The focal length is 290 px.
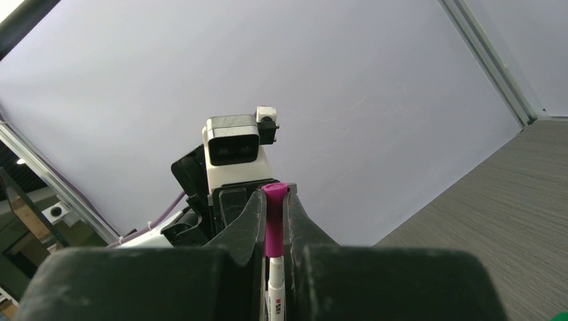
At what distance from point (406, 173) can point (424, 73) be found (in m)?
0.255

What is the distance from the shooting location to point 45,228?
2.056 feet

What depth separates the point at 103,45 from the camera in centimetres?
67.9

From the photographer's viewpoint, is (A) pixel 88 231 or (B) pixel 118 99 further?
(A) pixel 88 231

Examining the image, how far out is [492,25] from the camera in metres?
0.641

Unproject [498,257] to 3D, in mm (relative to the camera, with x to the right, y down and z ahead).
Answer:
(356, 154, 469)

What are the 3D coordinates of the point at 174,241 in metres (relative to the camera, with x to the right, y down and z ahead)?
(-0.136, 0.099, 0.372)

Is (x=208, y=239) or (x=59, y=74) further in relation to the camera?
(x=59, y=74)

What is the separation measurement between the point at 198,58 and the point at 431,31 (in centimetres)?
56.6

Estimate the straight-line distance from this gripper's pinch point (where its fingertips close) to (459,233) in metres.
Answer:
0.561

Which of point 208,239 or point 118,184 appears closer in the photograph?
point 208,239

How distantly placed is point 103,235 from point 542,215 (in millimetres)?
940

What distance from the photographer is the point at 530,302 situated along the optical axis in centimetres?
38.6

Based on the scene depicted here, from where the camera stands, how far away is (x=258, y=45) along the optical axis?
689 mm

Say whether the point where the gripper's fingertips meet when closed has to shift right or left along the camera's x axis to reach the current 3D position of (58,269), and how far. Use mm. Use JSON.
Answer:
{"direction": "left", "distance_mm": 23}

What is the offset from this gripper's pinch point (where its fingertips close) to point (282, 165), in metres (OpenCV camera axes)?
(0.008, -0.014, 0.597)

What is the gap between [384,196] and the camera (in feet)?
2.519

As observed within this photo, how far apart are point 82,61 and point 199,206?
1.917 feet

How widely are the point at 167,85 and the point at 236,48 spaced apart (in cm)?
18.8

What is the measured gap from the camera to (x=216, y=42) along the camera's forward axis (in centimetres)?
68.5

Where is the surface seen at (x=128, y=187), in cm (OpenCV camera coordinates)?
(-39.3, 6.1, 74.4)

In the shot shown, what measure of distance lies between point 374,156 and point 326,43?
1.009 feet

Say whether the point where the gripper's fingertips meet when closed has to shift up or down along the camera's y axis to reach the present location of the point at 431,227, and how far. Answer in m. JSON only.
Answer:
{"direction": "down", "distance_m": 0.122}

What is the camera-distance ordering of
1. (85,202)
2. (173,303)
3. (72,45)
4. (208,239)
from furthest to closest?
1. (85,202)
2. (72,45)
3. (208,239)
4. (173,303)

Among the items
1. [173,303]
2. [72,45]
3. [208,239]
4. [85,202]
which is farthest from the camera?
[85,202]

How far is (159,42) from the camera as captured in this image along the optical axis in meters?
0.681

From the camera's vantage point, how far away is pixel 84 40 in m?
0.676
